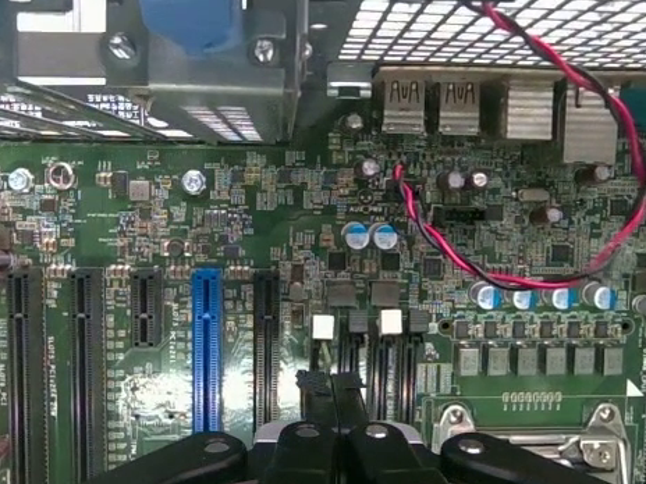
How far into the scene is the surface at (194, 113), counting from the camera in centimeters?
10.0 cm

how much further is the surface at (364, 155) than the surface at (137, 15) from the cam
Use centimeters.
11.4 cm

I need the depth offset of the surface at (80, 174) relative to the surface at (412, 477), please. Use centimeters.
9.4 cm

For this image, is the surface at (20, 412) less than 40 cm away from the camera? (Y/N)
Y

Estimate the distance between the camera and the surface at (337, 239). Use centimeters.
19.3 cm

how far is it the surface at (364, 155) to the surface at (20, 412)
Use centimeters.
14.8 cm

